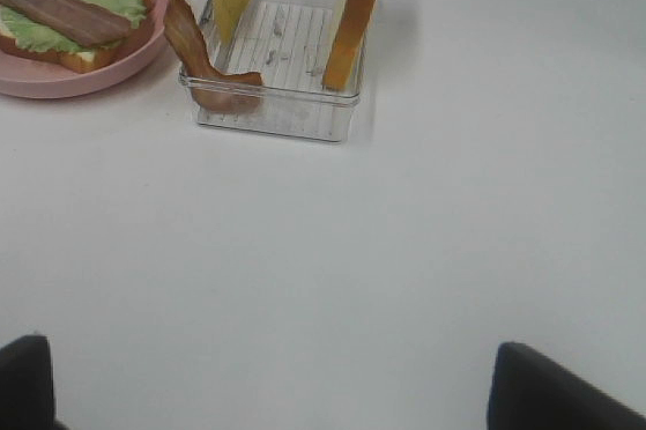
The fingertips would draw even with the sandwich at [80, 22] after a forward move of 40.6 centimeters.
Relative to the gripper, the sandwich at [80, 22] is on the left.
